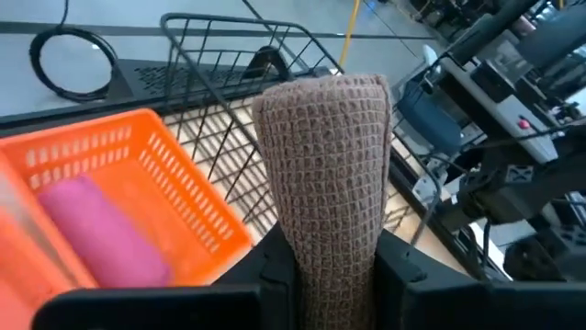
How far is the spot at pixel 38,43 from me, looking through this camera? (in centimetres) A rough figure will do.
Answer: 109
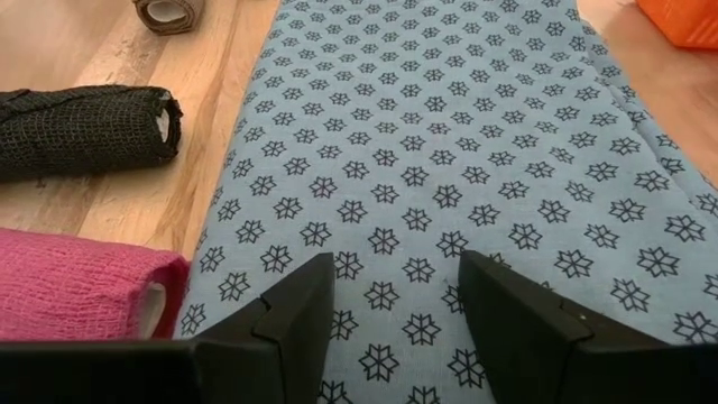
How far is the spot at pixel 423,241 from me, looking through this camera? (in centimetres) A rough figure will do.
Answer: 12
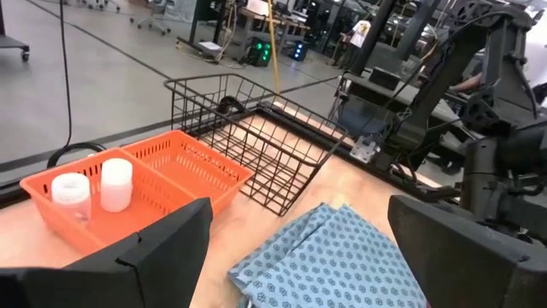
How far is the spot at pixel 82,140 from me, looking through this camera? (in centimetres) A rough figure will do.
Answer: 175
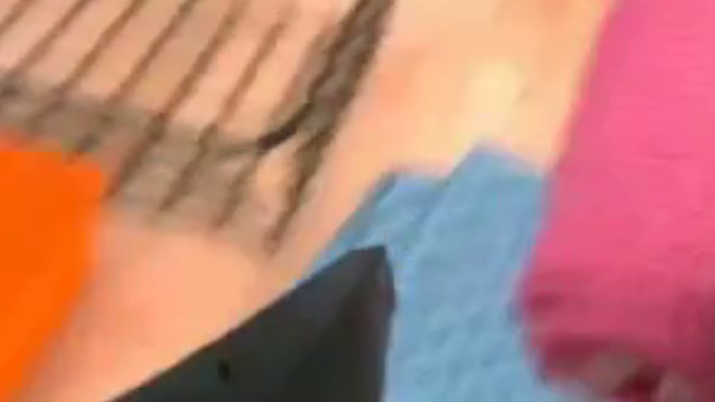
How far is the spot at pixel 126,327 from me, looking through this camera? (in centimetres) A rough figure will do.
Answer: 39
